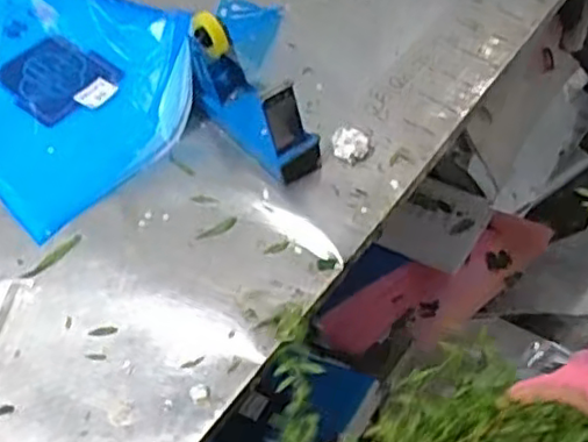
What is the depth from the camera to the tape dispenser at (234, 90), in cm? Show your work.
Opposite edges: (228, 0), (284, 185)
True span parallel to the image plane ≈ 22.8 cm
Apparent span = √((284 − 228)² + (185 − 0)²) = 193 px
Focal length ≈ 740 px
Distance = focal length × true span ÷ apparent span = 740 × 22.8 ÷ 193 = 87.4 cm
